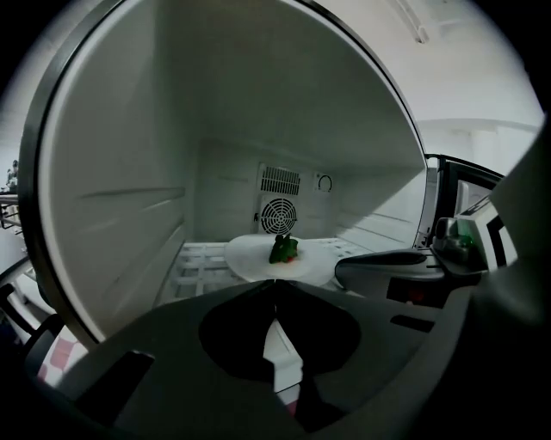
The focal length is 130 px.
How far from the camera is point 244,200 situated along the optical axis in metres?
0.230

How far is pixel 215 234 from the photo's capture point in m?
0.220

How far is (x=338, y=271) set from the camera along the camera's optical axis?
140mm

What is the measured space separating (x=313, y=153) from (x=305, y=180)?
0.070 metres

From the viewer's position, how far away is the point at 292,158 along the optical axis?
0.815 ft

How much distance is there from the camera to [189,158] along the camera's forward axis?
15.3 cm

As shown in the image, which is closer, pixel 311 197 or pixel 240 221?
pixel 240 221

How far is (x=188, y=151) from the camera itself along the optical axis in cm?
14.2

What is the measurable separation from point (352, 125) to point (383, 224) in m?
0.207

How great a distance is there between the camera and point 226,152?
0.196 metres

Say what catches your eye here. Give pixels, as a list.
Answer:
- white plate (254, 264)

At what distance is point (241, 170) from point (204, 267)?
0.164 metres

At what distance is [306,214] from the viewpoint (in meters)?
0.299

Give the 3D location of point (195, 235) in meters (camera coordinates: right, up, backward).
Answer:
(-0.139, -0.030, -0.203)

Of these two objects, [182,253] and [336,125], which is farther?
[182,253]

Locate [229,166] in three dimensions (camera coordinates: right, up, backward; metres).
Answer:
(-0.077, 0.089, -0.204)

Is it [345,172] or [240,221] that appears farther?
[345,172]

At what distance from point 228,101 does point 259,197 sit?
0.162 metres
